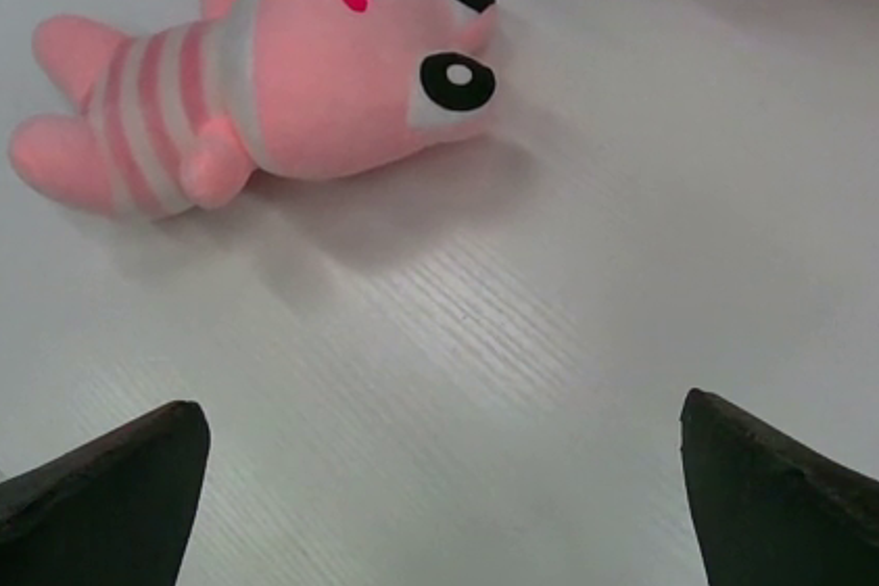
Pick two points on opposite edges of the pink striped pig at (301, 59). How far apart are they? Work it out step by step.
Physical span ~ 20.0 cm
Opposite edges: (14, 131), (496, 11)
Apparent span = sqrt((496 - 14)**2 + (131 - 11)**2) = 497 px
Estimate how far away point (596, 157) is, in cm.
36.0
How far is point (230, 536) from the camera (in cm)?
34.0
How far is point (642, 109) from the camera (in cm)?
36.3
